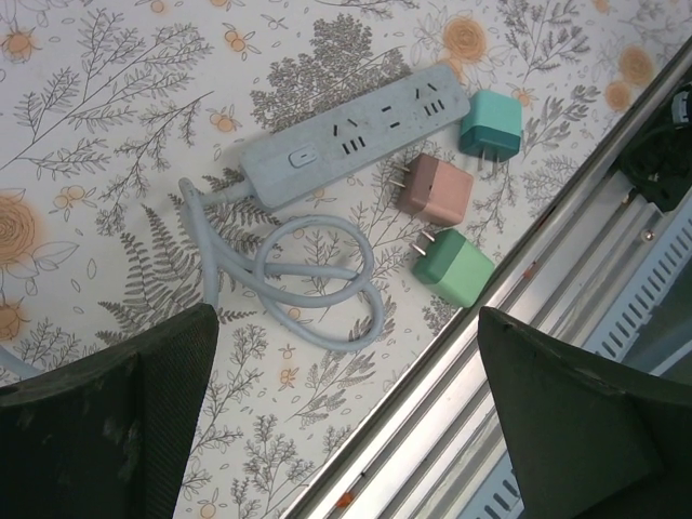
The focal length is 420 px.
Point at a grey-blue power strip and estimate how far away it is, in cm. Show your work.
Position in the image: (332, 145)
Endpoints: (340, 105), (368, 163)
Size in the image = sqrt((368 - 340)**2 + (163 - 105)**2) = 64 px
Physical size ~ 4.4 cm
Depth = focal length * physical size / size in the image = 420 * 4.4 / 64 = 28.9 cm
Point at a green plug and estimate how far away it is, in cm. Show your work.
Position in the image: (450, 267)
Endpoints: (427, 247), (481, 291)
Size in the image = sqrt((481 - 427)**2 + (291 - 247)**2) = 70 px
Physical size ~ 4.9 cm
Depth = focal length * physical size / size in the image = 420 * 4.9 / 70 = 29.4 cm
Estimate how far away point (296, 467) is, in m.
0.285
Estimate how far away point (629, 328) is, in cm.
36.5
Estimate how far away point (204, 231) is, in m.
0.214
